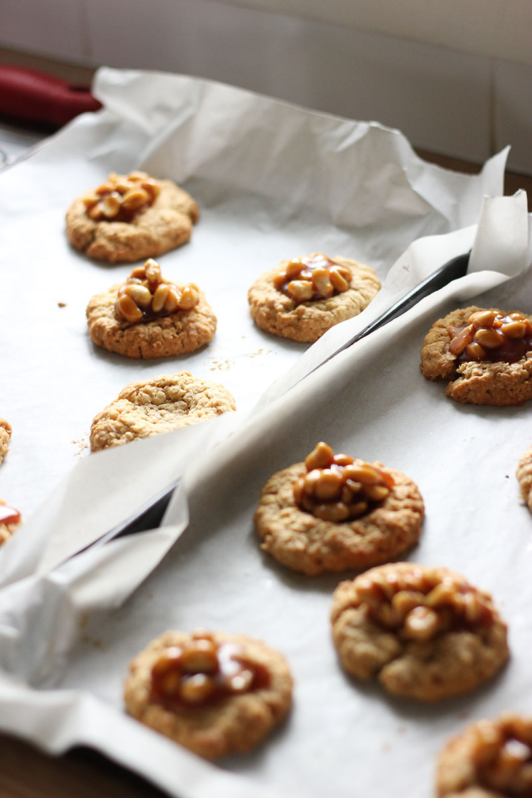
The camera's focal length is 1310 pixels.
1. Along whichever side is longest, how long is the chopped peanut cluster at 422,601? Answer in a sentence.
The estimate for the length of the chopped peanut cluster at 422,601 is 5.1 cm.
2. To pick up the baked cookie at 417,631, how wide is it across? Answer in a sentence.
The real width of the baked cookie at 417,631 is roughly 6.5 cm.
